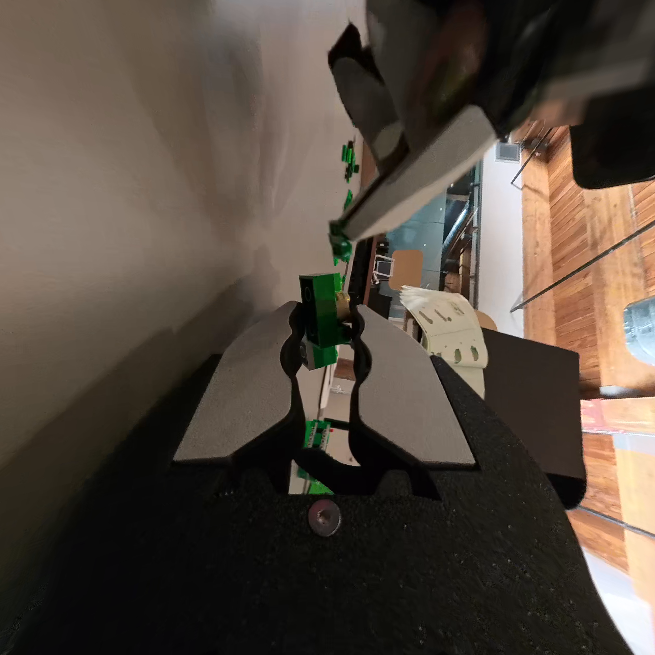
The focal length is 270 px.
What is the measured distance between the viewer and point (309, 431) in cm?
37.3

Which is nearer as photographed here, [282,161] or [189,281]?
[189,281]

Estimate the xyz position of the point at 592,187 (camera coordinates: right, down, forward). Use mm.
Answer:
(151, -80, 157)

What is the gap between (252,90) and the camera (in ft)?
0.337

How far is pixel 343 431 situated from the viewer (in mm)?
3783

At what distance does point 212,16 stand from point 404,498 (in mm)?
129

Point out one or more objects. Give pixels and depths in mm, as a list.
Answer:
- open cream instruction booklet (446, 326): 560 mm

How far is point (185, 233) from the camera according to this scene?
79 millimetres

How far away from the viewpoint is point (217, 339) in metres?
0.107

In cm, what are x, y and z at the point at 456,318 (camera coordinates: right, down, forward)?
(28.0, -2.0, 59.3)

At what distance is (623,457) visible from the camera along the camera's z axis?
7.926 feet

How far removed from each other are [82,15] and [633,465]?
12.237 feet

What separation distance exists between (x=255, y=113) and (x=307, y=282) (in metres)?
0.069

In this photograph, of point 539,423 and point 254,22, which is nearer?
point 254,22

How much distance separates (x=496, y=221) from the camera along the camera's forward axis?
4.568m

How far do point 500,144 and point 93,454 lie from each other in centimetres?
666.2

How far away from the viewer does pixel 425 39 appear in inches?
3.32

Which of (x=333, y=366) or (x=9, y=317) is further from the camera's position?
(x=333, y=366)
